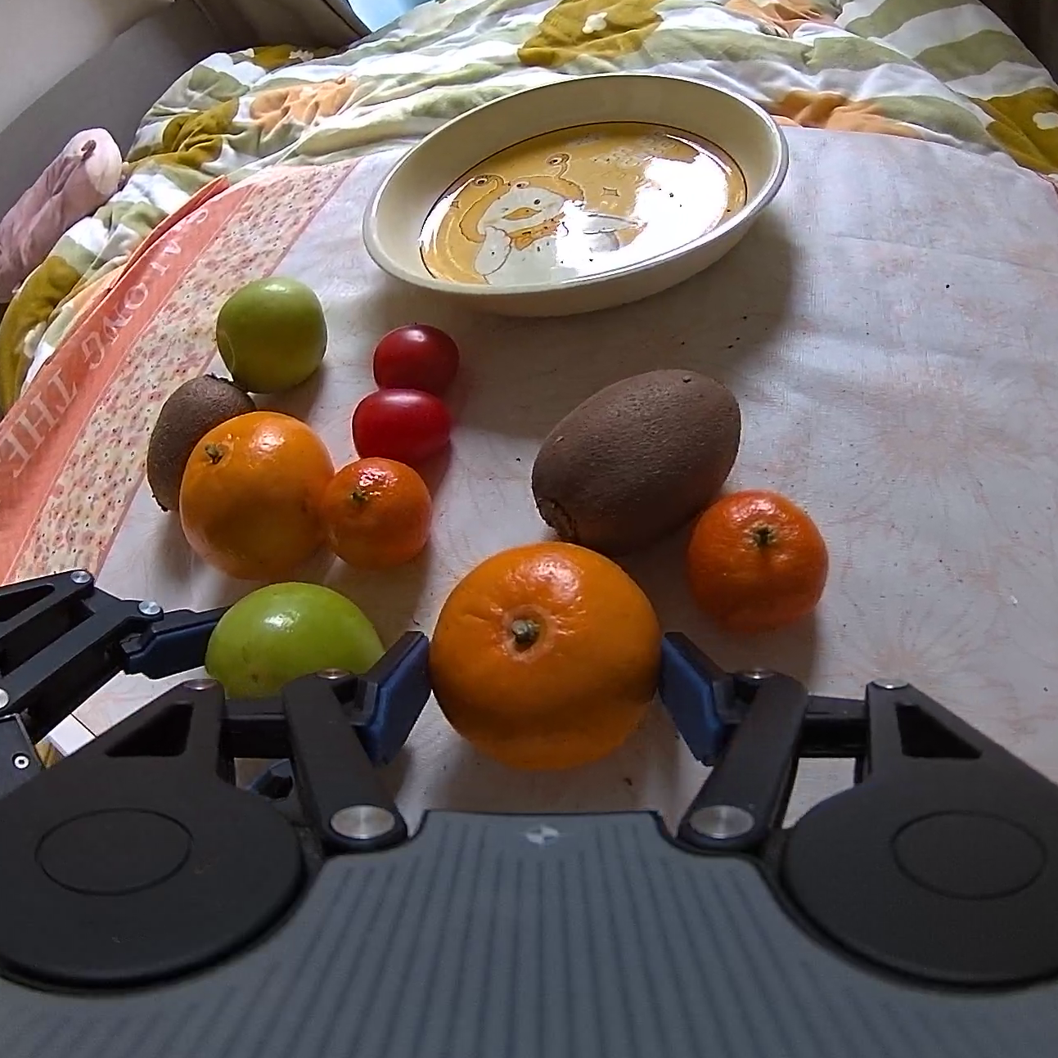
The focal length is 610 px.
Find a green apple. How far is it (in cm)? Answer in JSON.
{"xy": [287, 631], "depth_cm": 15.1}
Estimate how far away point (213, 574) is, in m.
0.23
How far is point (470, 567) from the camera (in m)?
0.20
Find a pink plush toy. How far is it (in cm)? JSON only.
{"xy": [83, 176], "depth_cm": 79.9}
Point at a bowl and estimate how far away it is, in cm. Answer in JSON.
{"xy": [592, 191], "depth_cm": 27.5}
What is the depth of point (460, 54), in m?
0.86
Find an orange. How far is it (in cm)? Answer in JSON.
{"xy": [547, 638], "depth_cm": 12.0}
